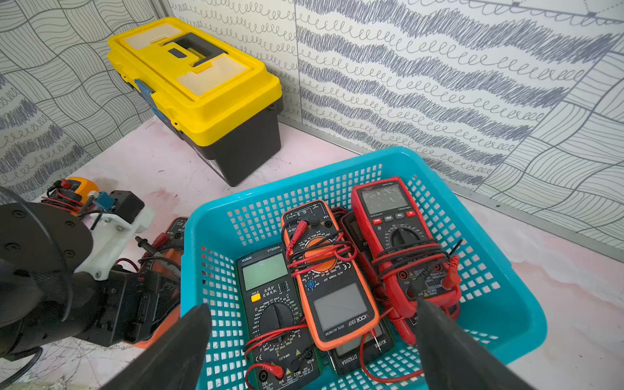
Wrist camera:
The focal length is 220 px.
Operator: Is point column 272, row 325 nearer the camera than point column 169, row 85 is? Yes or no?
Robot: Yes
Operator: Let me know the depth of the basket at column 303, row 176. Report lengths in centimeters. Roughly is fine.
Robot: Looks like 33 centimetres.
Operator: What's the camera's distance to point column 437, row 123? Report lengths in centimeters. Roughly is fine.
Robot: Depth: 39 centimetres.
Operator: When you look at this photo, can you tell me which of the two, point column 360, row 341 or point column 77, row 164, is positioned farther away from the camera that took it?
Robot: Point column 77, row 164.
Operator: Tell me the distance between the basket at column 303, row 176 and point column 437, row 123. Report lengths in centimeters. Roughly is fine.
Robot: Just about 26 centimetres.
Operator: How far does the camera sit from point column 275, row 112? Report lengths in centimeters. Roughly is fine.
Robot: Point column 275, row 112 sits about 40 centimetres away.
